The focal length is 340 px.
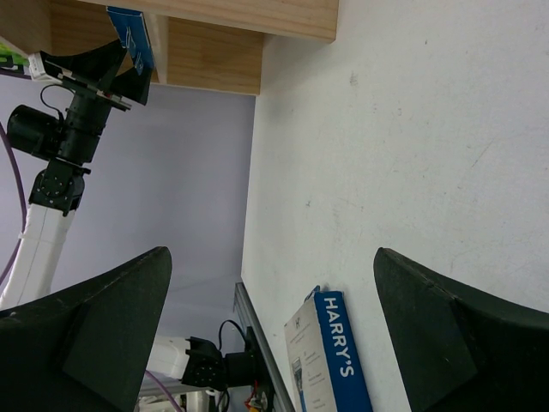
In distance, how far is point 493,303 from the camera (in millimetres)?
81

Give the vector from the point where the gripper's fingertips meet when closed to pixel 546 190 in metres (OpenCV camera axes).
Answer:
(0.133, -0.025, 0.009)

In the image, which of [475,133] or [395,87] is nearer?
[475,133]

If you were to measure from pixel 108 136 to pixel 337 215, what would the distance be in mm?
614

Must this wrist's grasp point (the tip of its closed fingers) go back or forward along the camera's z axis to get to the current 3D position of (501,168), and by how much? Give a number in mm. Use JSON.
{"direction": "forward", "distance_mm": 33}

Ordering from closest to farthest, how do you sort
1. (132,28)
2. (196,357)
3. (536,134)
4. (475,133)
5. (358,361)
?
1. (536,134)
2. (475,133)
3. (358,361)
4. (132,28)
5. (196,357)

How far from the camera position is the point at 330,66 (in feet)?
1.310

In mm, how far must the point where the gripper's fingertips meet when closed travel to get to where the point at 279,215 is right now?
428

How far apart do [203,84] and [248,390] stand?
0.663 meters

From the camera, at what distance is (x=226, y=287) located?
93.3 cm

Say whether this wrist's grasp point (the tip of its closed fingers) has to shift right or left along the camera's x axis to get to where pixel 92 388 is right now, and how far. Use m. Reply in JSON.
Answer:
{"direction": "left", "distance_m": 0.043}

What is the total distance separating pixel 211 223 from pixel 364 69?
631mm

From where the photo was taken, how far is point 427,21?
24.1 cm

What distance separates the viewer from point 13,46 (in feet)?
1.631

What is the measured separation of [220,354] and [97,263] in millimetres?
396

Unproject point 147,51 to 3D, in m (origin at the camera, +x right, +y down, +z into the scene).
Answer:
(-0.175, -0.214, 0.470)

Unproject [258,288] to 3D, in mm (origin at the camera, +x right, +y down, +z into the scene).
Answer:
(-29, 174, 702)

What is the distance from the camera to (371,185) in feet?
1.000

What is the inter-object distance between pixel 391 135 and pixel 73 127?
48.0 cm

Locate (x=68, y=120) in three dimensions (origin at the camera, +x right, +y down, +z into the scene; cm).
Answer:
(-31.9, -13.1, 52.2)

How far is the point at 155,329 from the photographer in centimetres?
12.9

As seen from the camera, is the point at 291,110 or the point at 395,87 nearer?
the point at 395,87

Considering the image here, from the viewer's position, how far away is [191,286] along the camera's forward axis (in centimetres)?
90.4

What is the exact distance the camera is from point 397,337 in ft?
0.388

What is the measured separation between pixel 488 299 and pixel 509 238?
0.382 ft

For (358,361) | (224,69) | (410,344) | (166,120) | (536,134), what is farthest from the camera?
(166,120)

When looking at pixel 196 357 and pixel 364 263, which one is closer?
pixel 364 263
